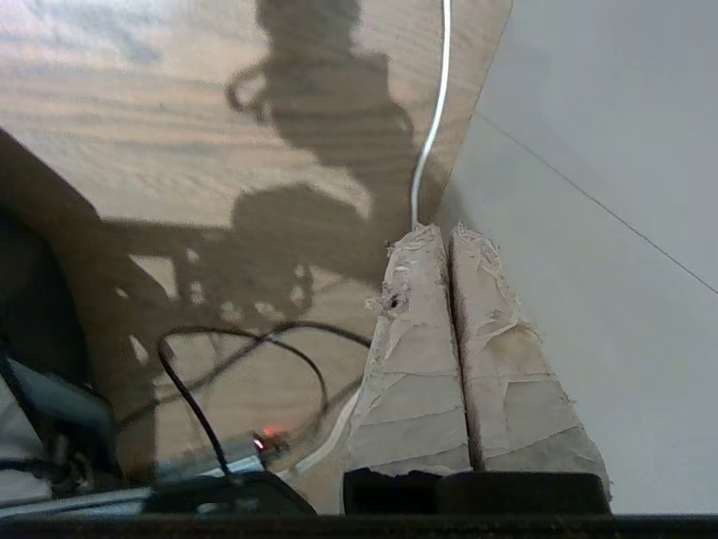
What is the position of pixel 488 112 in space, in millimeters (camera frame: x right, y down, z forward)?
(159, -191, 577)

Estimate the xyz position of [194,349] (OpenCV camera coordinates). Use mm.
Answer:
(-228, 113, 696)

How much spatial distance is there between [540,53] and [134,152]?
1.442ft

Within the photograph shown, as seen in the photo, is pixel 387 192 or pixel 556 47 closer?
pixel 556 47

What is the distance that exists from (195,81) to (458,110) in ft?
1.001

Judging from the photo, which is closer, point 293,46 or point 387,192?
point 293,46

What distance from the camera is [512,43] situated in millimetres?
537

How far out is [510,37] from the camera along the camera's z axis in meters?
0.540

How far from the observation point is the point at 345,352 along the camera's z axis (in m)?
0.781

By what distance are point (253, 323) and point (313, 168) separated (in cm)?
24.3

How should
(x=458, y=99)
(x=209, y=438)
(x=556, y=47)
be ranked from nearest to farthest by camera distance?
(x=556, y=47) < (x=458, y=99) < (x=209, y=438)

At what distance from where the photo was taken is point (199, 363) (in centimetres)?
71.3

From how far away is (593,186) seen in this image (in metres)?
0.425

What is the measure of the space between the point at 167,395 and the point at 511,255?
535mm

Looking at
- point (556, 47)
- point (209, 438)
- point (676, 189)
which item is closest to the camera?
point (676, 189)

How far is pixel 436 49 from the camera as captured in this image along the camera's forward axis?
1.796 feet

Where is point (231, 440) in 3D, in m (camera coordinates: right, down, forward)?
(-0.214, 0.291, 0.837)

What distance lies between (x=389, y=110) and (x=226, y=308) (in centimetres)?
33.7

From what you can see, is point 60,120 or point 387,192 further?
point 387,192

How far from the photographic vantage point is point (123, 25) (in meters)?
0.461

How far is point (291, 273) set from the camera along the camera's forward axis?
2.186 feet

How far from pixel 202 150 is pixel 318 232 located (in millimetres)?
174

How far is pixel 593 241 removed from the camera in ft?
1.392
